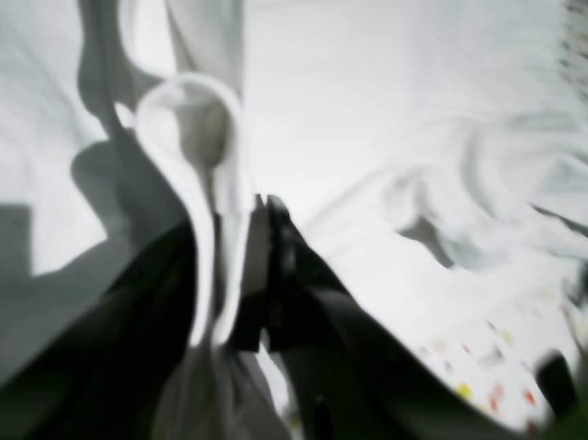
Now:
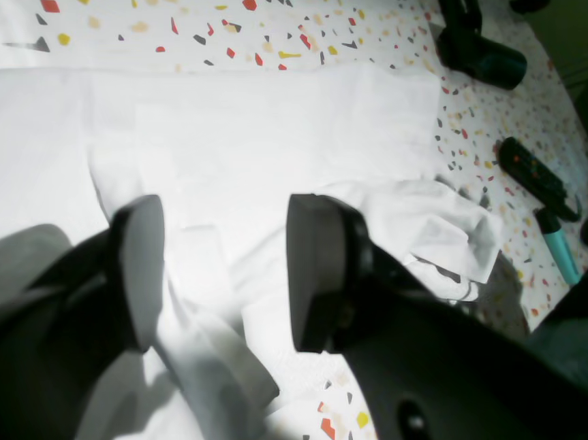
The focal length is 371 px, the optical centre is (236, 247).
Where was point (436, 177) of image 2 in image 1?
[566, 109]
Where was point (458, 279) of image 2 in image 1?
out of view
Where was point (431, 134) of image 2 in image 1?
[556, 57]
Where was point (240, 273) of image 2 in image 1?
[330, 222]
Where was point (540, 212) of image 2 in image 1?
out of view
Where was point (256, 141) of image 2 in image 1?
[346, 73]
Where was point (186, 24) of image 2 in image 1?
out of view
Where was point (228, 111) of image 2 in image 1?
[314, 39]
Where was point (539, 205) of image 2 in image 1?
out of view
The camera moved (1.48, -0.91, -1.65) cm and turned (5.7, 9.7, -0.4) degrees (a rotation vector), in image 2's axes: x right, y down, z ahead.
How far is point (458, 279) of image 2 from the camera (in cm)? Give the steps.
In image 1: out of view, so can't triangulate
Depth ≈ 32.9 cm
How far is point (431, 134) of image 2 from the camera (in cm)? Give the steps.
In image 1: (556, 57)
Lens distortion: too large to triangulate
Depth ≈ 40.5 cm
